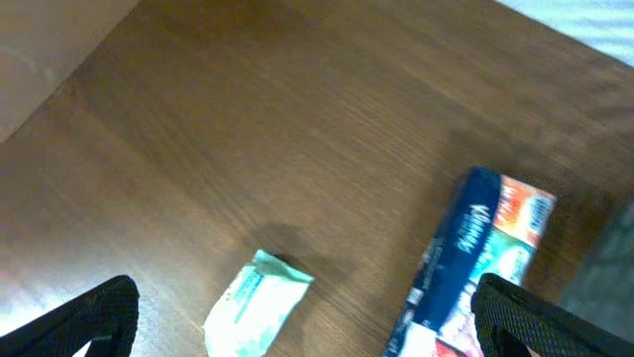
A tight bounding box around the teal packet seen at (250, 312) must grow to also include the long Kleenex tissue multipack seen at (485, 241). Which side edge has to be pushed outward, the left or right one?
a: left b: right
b: right
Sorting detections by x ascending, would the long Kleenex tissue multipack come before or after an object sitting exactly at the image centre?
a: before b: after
b: after
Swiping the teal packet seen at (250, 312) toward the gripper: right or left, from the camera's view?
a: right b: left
a: right
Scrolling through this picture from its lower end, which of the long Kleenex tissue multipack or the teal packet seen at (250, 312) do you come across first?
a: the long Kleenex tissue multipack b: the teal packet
b: the teal packet
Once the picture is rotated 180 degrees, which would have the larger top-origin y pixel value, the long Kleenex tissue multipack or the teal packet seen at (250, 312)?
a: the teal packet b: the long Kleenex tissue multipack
b: the long Kleenex tissue multipack
